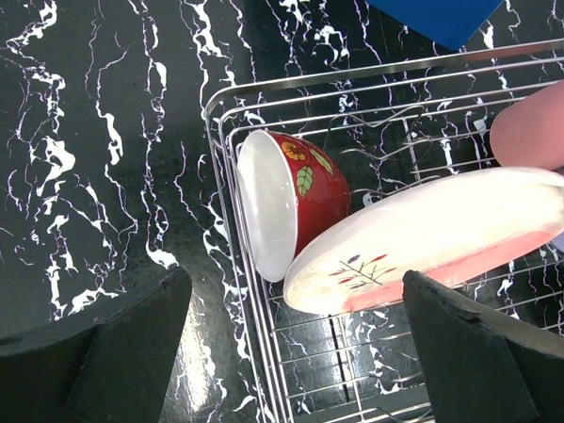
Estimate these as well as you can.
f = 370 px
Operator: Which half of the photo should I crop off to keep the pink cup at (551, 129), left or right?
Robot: Left.
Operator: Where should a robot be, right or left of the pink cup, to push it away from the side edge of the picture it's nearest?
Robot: Right.
